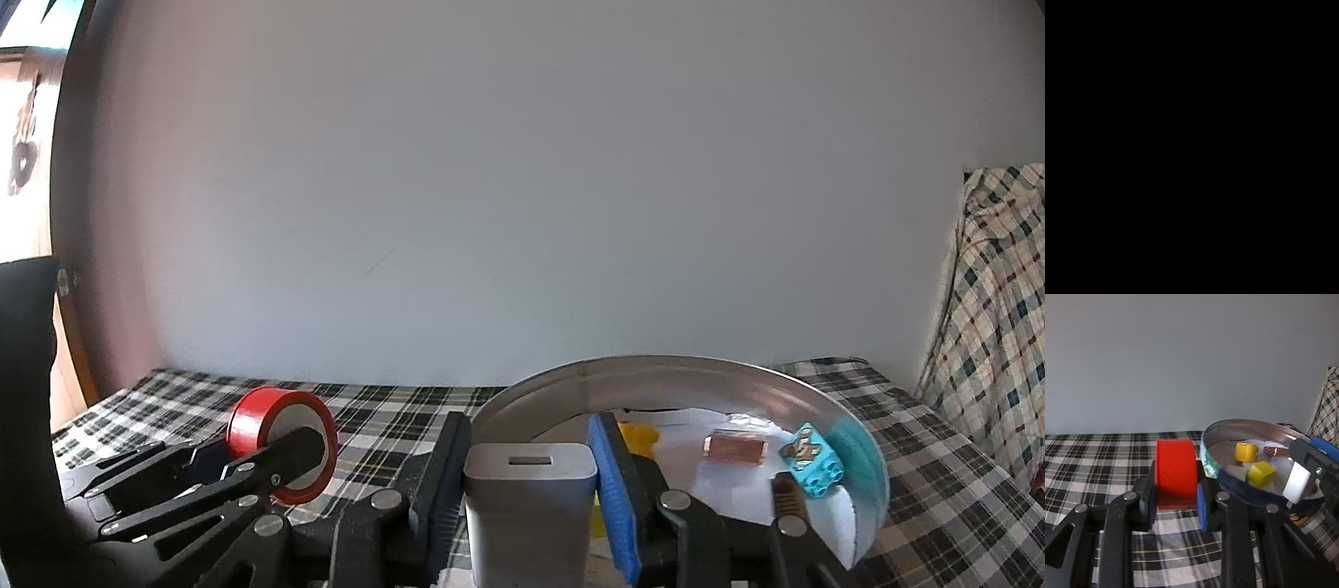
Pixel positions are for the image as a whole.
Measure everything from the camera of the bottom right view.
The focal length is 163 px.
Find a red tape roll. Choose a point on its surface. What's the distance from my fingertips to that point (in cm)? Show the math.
Where the fingertips would meet: at (1175, 467), depth ≈ 13.1 cm
Red tape roll: at (1176, 471), depth ≈ 9.1 cm
Ahead = object depth − fingertip depth = 9.1 − 13.1 = -4.0 cm
Right of the fingertips ≈ 0.0 cm
Down from the fingertips ≈ -0.8 cm
Total distance = √(ahead² + right² + down²) = √((-4.0)² + 0.0² + (-0.8)²) = 4.1 cm
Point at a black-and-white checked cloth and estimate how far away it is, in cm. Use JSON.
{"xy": [1048, 468], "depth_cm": 21.9}
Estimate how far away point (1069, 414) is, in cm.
33.0
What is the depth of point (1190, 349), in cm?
33.7
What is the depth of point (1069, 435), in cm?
33.4
